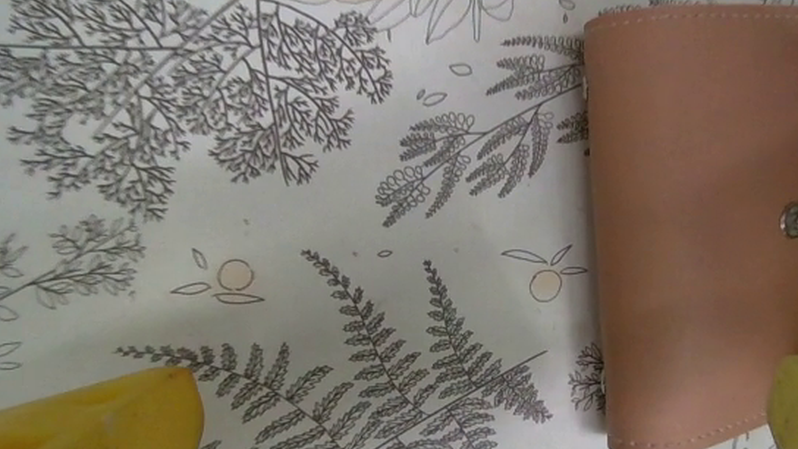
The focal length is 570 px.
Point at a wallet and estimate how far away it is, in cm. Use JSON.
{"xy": [729, 110], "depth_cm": 13.3}
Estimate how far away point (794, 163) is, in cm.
13.9
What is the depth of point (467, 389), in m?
0.137
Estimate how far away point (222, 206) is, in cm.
12.9
